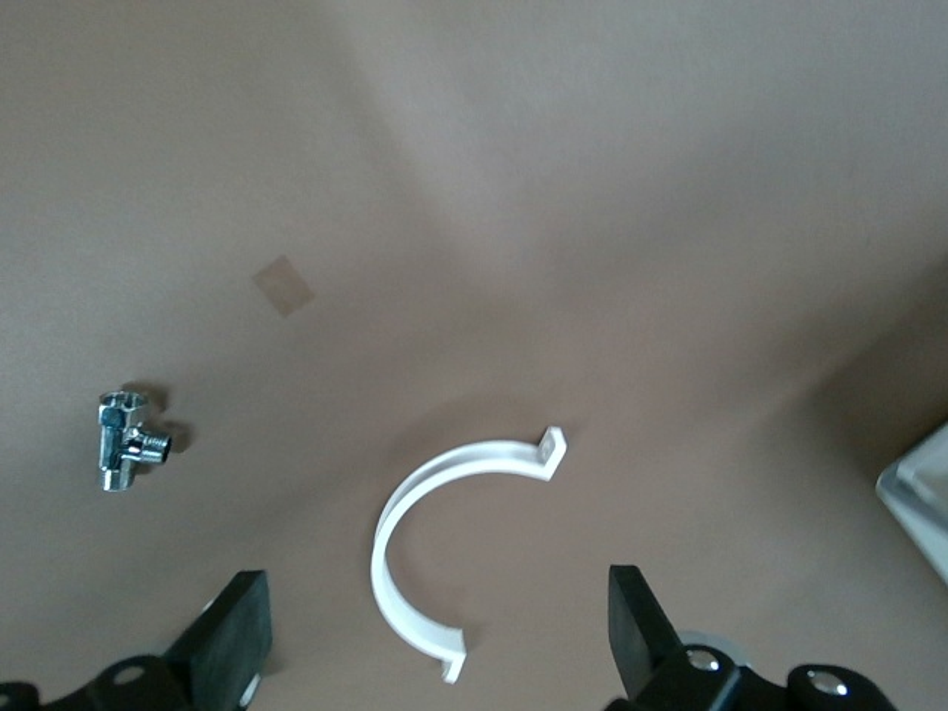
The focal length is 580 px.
What is the depth gap between the gripper fingertips and the chrome valve at <126, 440>, along the approach direction only, in cm? Answer: 16.7
What is the depth gap between the gripper fingertips and the white curved clip at <384, 539>, along the approach direction only, in cm? Answer: 20.2
If the end effector should aim straight at the chrome valve at <126, 440>, what in-plane move is needed, in cm? Positive means right and up. Answer: -19.4, 0.2
does the gripper's pointing line pass within 5 cm of the white curved clip at <384, 539> Answer: No.
